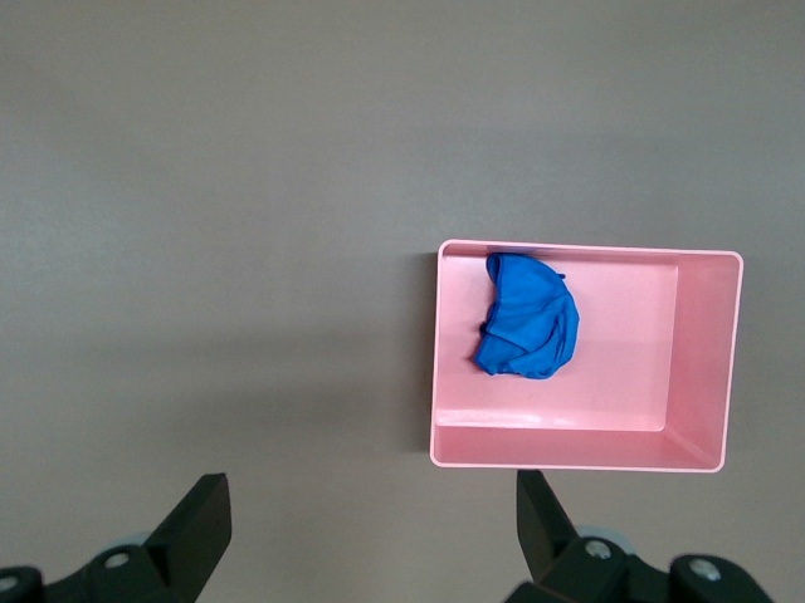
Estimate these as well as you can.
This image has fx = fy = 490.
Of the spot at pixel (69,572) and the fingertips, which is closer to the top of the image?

The fingertips.

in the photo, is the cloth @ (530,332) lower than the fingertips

No.

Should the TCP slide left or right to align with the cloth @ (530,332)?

Right.

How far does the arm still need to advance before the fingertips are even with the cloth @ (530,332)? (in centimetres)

40 cm.

